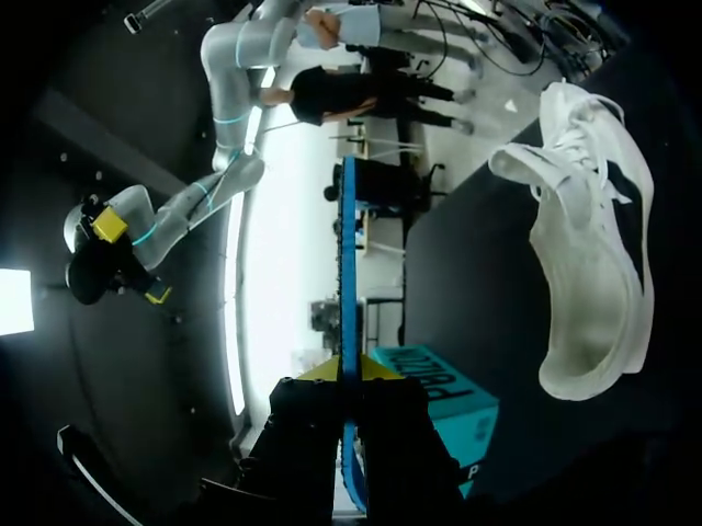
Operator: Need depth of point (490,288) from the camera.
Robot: 1.1 feet
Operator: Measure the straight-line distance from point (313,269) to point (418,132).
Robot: 7.9 feet
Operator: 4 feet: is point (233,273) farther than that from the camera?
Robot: Yes
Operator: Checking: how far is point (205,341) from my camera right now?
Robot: 9.4 feet
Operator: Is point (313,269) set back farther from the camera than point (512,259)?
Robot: Yes
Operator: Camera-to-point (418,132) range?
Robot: 8.8 feet
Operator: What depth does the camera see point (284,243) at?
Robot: 10.4 feet
